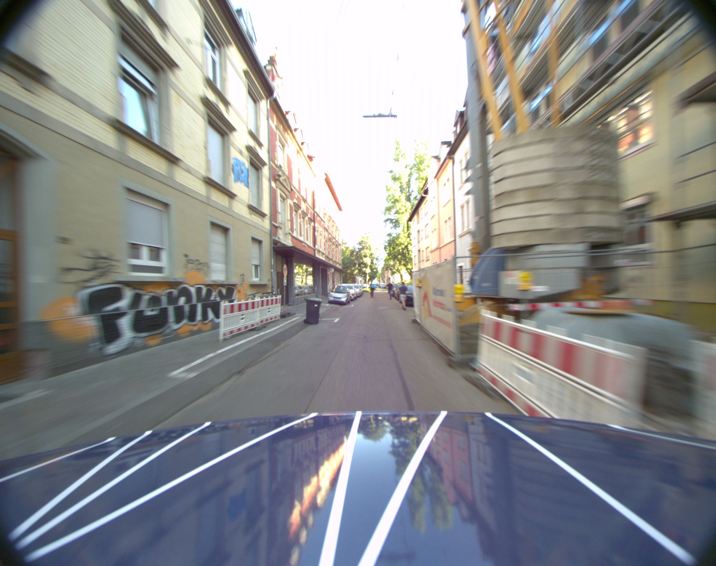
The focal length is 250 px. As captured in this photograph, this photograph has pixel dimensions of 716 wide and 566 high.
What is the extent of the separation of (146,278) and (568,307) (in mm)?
9811

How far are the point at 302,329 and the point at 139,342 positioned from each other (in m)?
4.83

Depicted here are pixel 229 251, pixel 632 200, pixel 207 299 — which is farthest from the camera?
pixel 229 251

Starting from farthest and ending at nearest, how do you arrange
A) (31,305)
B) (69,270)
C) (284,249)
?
1. (284,249)
2. (69,270)
3. (31,305)

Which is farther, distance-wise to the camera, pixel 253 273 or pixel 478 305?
pixel 253 273

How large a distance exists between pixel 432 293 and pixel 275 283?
10.3 metres

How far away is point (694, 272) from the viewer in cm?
498

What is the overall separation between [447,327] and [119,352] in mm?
6871

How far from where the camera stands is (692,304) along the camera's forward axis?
16.5 feet

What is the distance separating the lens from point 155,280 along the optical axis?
669 cm

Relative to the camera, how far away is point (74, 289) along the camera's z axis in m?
4.73

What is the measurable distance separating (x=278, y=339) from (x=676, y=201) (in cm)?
1003

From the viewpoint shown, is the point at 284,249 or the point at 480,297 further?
the point at 284,249

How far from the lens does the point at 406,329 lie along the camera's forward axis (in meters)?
9.26

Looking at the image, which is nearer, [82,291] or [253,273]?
[82,291]

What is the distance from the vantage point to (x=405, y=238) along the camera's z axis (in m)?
47.6

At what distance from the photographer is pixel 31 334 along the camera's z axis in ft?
13.4

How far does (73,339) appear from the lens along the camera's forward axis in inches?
177

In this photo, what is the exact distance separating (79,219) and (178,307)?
304cm

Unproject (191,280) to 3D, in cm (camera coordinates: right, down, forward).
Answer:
(-516, -16, 770)

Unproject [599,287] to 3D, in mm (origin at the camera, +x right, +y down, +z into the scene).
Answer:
(4991, 30, 5233)

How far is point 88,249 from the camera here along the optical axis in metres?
4.97

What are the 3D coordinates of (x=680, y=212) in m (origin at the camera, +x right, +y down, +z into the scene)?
(6.62, -1.50, 5.18)
